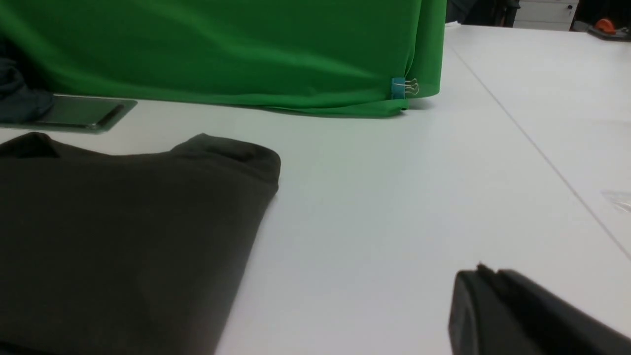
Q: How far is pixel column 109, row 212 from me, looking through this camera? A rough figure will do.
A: 0.35 meters
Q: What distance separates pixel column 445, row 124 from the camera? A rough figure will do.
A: 0.59 meters
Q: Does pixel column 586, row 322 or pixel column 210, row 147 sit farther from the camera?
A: pixel column 210, row 147
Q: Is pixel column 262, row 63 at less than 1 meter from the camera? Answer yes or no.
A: yes
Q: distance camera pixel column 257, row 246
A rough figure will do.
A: 0.37 meters
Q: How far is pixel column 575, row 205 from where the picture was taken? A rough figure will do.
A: 0.44 meters
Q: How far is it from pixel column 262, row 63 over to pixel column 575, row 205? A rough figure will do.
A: 0.40 meters
